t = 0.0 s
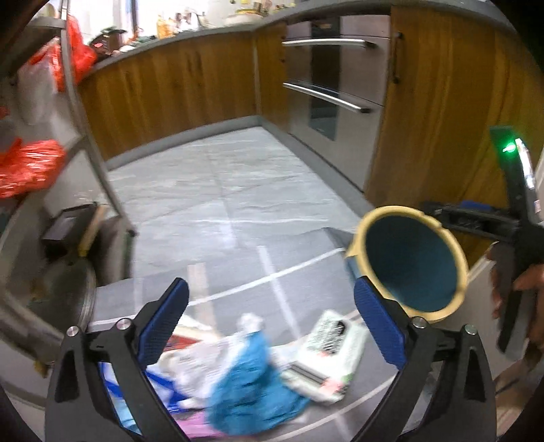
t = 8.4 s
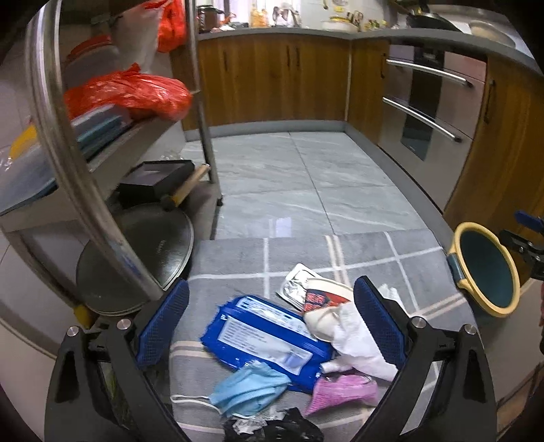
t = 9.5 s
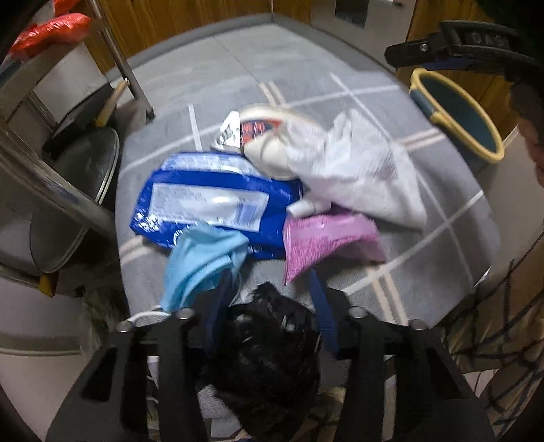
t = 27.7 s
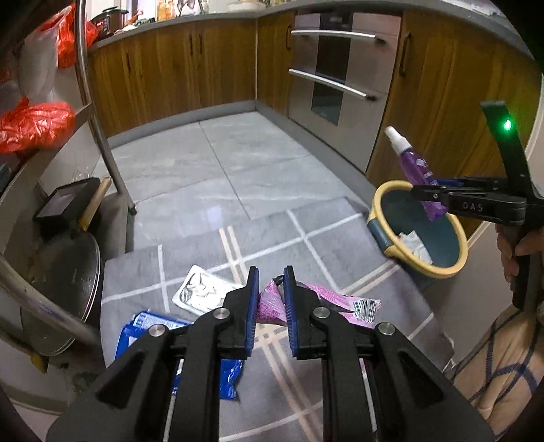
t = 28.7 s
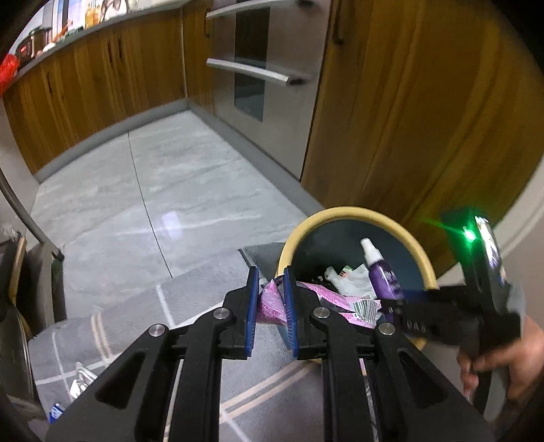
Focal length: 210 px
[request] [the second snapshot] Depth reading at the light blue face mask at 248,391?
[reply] 17.4 cm
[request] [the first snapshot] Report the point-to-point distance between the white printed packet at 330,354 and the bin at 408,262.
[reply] 37.7 cm
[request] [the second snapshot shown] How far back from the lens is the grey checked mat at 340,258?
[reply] 34.8 cm
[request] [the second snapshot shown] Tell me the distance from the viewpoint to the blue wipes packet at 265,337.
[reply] 23.5 cm
